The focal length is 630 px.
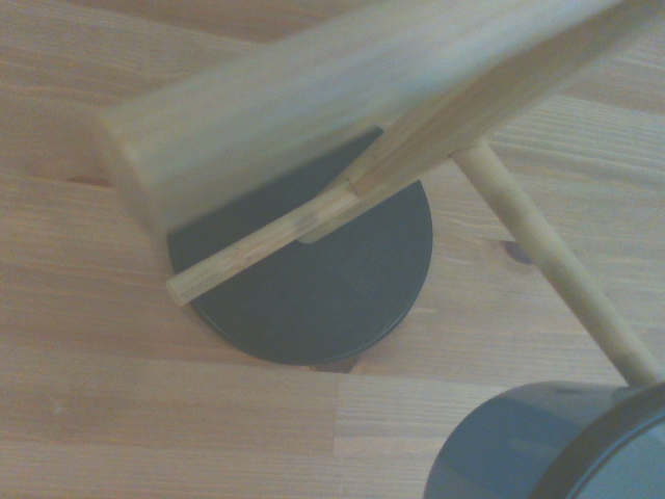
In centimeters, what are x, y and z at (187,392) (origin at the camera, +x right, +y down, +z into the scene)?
(-8.0, 7.9, 34.8)

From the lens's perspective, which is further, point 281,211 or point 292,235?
point 281,211

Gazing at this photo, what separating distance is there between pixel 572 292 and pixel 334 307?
20.2 centimetres

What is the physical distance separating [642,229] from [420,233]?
166mm

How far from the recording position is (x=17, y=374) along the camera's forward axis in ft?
1.08

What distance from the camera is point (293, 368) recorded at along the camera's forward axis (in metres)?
0.36

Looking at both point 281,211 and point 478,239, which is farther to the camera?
point 478,239

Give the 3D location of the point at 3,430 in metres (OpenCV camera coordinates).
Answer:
(-0.169, 0.093, 0.325)

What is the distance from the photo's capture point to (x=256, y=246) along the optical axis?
8.46 inches

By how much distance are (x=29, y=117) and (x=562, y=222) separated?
328 millimetres

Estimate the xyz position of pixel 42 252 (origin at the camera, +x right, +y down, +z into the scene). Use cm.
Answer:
(-15.6, 0.1, 33.9)

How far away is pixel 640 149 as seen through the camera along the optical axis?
437 mm

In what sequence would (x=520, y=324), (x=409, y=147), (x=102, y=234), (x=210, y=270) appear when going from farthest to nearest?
(x=520, y=324) → (x=102, y=234) → (x=210, y=270) → (x=409, y=147)

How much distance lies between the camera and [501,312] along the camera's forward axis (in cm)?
39.8

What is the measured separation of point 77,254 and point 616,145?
0.35m

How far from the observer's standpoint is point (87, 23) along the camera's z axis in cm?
36.1

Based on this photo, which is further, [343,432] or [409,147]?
[343,432]

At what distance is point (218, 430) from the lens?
34.9 centimetres

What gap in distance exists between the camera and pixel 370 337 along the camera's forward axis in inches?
14.12

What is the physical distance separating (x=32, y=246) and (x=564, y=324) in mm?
320

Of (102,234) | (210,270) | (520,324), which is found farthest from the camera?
(520,324)

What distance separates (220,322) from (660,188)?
31.2 centimetres

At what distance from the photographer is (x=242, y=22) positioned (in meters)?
0.38
